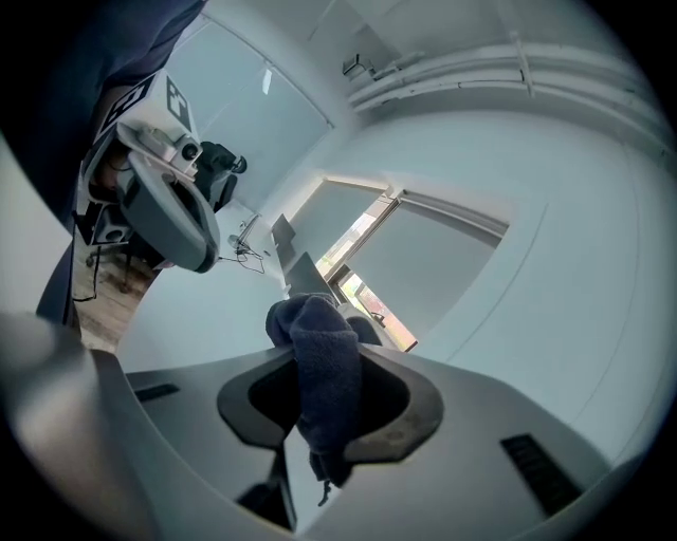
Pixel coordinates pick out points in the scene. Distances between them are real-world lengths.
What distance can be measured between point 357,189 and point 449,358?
4.572 feet

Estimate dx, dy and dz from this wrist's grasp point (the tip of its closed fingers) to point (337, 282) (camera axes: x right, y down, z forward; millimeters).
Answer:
(5, 60, 1114)

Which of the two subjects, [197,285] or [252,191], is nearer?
[197,285]

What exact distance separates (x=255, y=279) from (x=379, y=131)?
189.8cm

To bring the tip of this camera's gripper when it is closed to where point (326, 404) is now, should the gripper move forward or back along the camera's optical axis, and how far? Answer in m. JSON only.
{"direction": "back", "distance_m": 0.045}

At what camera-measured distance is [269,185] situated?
5.990 feet

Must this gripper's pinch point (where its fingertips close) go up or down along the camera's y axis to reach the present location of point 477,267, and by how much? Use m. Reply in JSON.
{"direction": "up", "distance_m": 0.054}

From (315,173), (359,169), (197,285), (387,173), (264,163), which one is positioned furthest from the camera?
(315,173)

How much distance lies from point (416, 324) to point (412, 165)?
35.92 inches

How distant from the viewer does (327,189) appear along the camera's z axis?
1772mm

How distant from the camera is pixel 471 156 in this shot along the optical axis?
0.58 meters

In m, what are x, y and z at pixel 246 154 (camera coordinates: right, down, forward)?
(-1.113, -1.387, 1.555)

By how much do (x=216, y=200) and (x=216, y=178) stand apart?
0.719 ft

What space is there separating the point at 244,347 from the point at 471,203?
110.4 centimetres

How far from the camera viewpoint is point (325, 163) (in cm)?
188.6

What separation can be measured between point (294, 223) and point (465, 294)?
74.01 inches

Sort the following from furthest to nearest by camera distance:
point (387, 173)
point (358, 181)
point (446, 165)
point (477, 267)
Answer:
point (358, 181), point (387, 173), point (446, 165), point (477, 267)

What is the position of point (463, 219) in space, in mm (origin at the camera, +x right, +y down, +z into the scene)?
(622, -242, 654)

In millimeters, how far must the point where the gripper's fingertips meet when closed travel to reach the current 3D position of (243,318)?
554

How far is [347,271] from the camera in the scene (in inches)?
46.78

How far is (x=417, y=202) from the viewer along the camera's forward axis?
2.914ft

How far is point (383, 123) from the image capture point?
1492mm

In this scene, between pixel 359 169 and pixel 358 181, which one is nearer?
pixel 359 169

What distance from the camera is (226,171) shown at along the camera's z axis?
120.0cm

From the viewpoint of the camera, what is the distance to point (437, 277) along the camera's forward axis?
65.4 cm

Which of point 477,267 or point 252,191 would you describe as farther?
point 252,191

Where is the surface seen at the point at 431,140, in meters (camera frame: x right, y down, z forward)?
(0.638, -0.882, 0.830)
